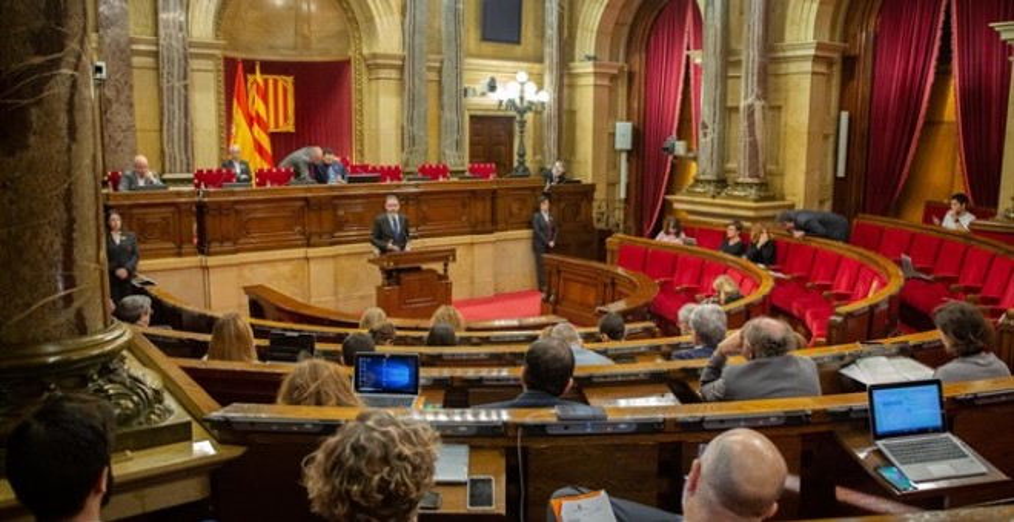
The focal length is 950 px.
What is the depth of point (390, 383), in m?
3.58
